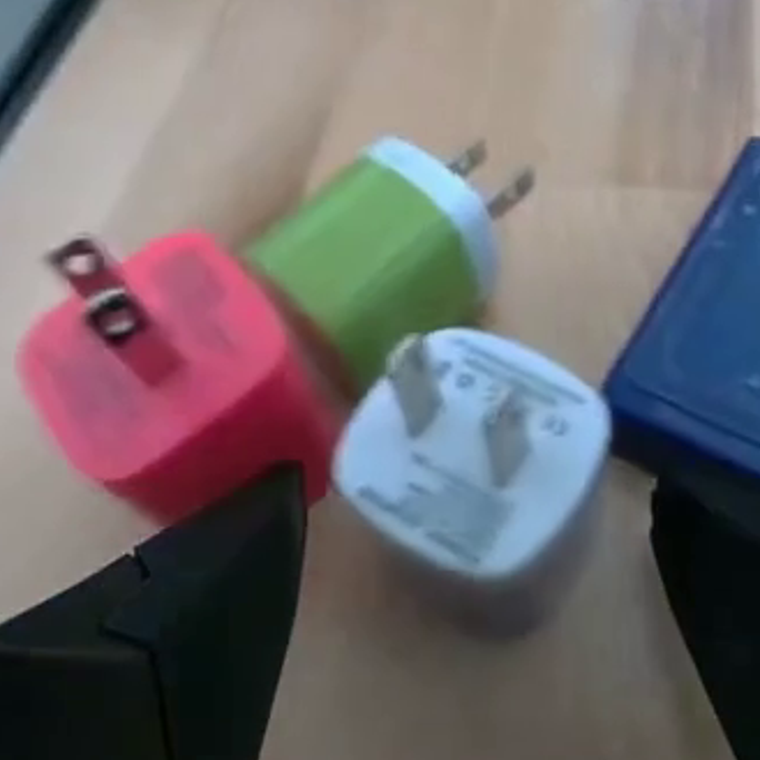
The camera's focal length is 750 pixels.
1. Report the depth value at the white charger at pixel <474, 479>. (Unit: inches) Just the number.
3.7
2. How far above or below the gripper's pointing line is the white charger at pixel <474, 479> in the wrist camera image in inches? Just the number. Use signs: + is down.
-0.3
